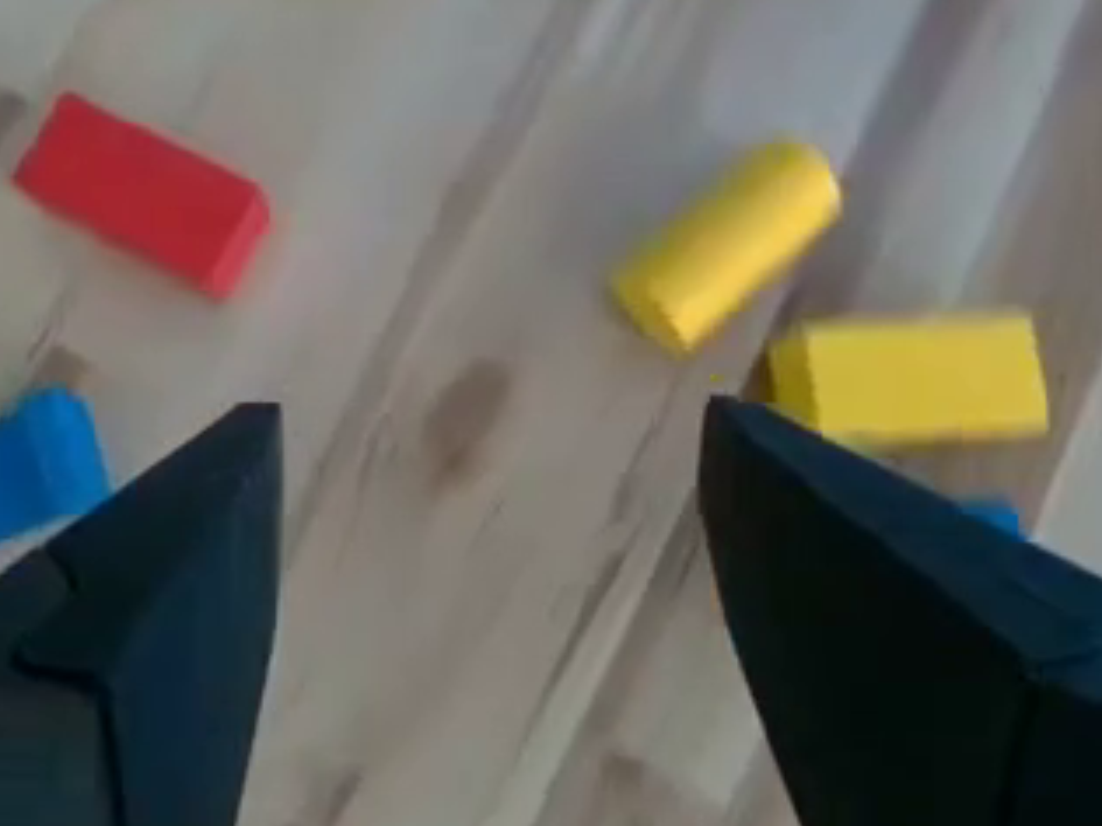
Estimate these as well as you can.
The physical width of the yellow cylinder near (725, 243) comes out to 3.0cm.
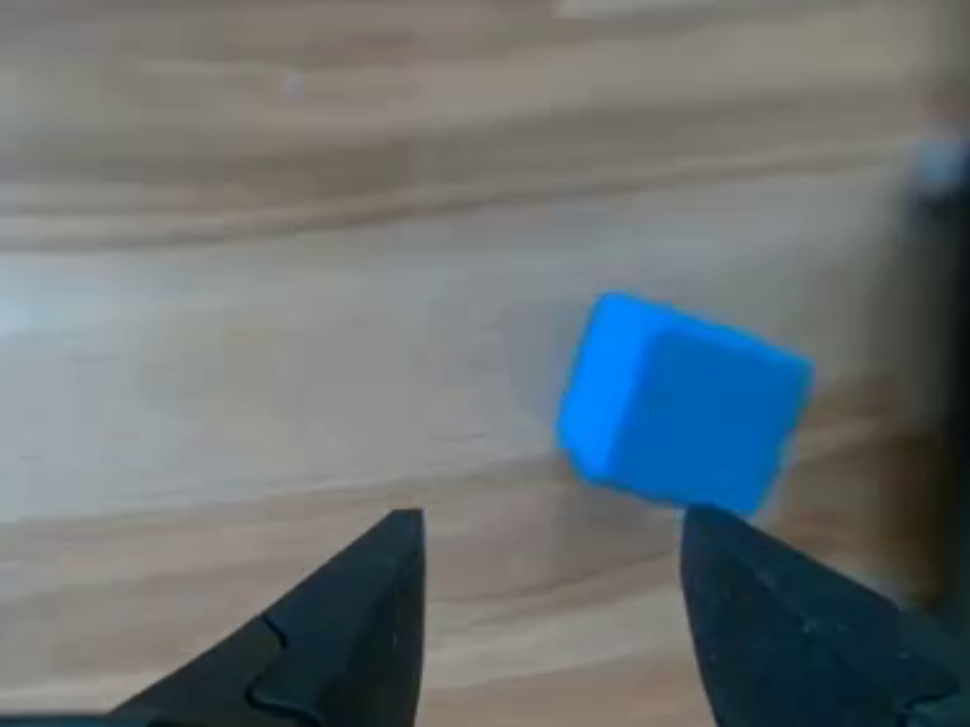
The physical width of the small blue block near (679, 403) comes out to 4.3cm.
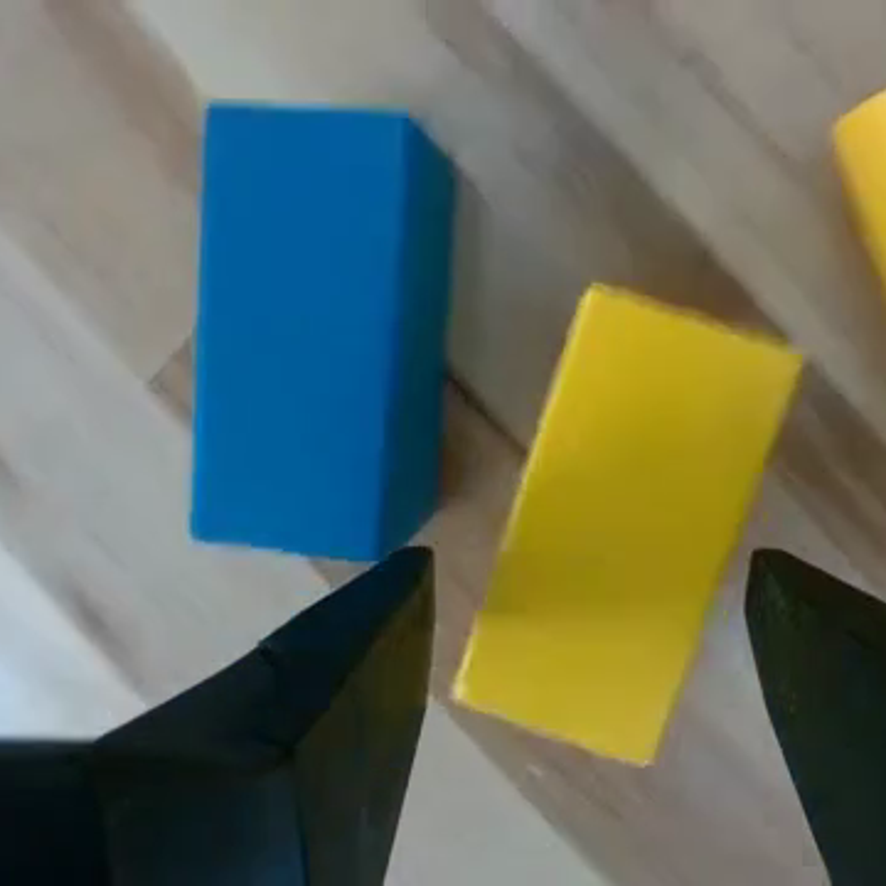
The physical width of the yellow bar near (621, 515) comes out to 2.9cm.
